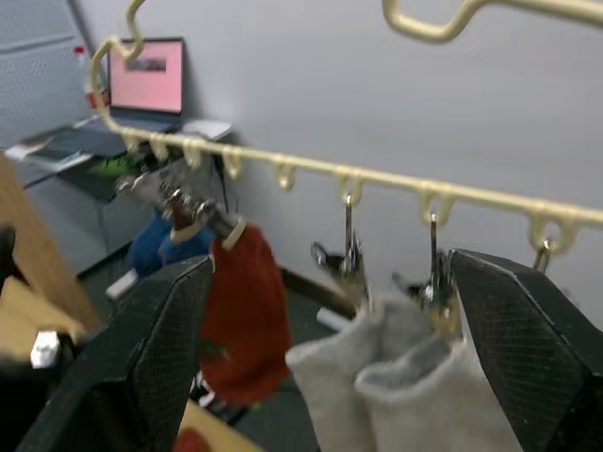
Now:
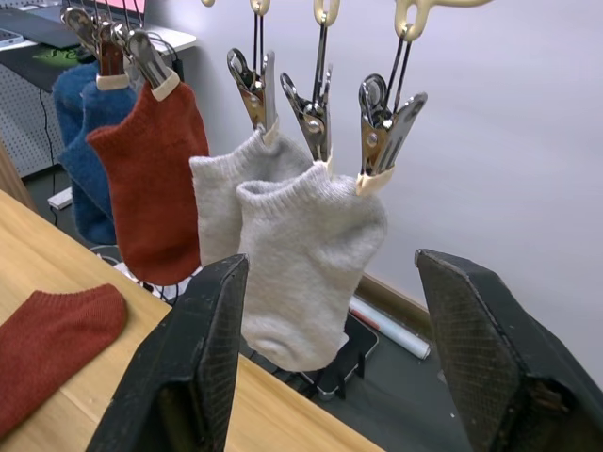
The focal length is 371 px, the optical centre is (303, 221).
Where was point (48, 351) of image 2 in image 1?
out of view
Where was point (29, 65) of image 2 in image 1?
[88, 179]
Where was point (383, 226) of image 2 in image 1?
hidden
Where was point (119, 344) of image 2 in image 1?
out of view
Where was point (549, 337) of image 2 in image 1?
on the gripper
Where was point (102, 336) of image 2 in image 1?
out of view
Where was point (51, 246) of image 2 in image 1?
hidden
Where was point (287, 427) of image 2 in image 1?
out of view
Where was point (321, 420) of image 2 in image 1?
out of view
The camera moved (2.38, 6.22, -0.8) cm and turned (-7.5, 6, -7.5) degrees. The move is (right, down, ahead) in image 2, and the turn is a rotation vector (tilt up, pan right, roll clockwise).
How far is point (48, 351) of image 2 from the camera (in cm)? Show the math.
Same point in image 1: out of view, so can't triangulate
Depth ≈ 29.7 cm
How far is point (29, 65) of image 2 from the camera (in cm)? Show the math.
Same point in image 1: (88, 179)
Lens distortion: small
Without the rotation = (88, 179) rotated by (7.5, -6, 7.5) degrees = (37, 90)
Disparity in y = 90 − 65 = 25 px
Pixels from centre = 90 − 221 = -131 px
Depth = (focal length × move down − pixels from centre × move ahead) / disparity = (371 × 6.22 − (-131) × (-0.8)) / 25 = (2307.62 − 104.8) / 25 = 2202.82 / 25 = 88.1 cm
